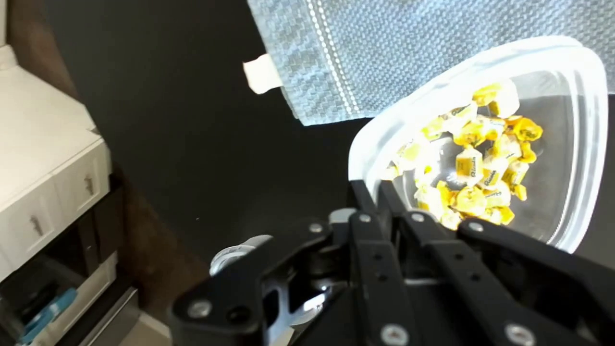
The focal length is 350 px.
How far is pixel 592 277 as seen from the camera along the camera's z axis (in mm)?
97

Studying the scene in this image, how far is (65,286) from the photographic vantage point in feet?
6.918

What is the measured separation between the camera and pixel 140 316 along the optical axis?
3.316 metres

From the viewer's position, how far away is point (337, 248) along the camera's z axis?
0.121 metres

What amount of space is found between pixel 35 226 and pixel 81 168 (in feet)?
1.017

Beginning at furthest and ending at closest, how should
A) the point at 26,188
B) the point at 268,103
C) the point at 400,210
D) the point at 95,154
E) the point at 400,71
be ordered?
the point at 95,154
the point at 26,188
the point at 268,103
the point at 400,71
the point at 400,210

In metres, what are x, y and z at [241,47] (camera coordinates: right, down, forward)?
(-0.068, -0.128, 0.357)

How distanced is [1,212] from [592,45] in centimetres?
175.3

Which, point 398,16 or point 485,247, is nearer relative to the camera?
point 485,247

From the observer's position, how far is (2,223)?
53.58 inches

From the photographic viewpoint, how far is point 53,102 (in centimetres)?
175.1

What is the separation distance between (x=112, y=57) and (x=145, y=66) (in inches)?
1.96

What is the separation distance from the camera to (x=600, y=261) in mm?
356

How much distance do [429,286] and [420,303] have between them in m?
0.010

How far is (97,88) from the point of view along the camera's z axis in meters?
0.484

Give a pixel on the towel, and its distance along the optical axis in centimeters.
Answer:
(398,43), 29.5 centimeters

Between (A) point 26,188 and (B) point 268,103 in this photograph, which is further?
(A) point 26,188

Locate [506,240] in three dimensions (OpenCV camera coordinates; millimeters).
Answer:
(64, 22, 114)
